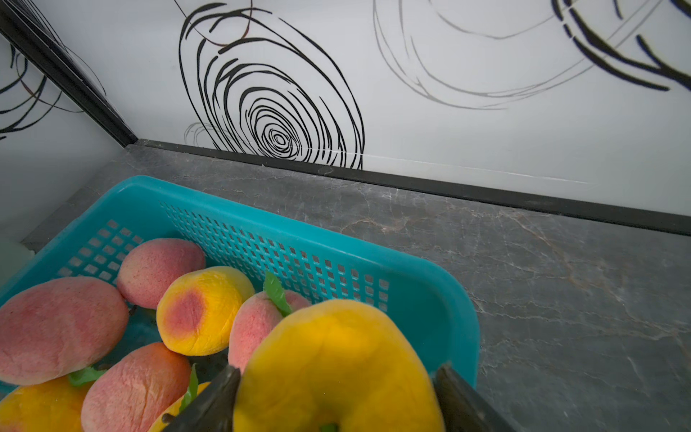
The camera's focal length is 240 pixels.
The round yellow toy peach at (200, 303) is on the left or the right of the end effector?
Left, I think.
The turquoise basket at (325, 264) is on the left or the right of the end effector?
Left, I think.
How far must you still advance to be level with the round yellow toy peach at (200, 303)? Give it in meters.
Approx. 0.081 m.
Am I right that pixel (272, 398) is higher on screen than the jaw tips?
No.
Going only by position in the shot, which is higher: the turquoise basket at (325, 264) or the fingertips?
The turquoise basket at (325, 264) is higher in the shot.
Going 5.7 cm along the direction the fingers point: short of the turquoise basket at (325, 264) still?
yes
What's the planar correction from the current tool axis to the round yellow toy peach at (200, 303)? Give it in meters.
The gripper should go 0.113 m left and 0.059 m down.
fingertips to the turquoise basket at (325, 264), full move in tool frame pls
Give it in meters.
Measured from the fingertips in the gripper's own frame, the turquoise basket at (325, 264) lies 0.011 m left, 0.025 m down and 0.085 m forward.
